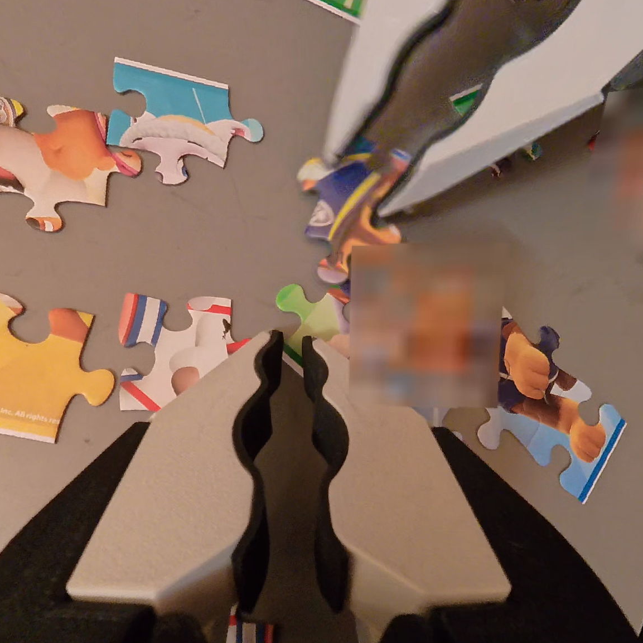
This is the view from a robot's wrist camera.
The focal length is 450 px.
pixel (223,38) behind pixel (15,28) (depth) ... 0.025 metres
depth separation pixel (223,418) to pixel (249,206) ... 0.071 metres
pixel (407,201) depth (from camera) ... 0.156 metres
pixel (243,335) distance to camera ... 0.151 metres
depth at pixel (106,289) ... 0.142 metres
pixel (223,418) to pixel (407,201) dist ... 0.098 metres
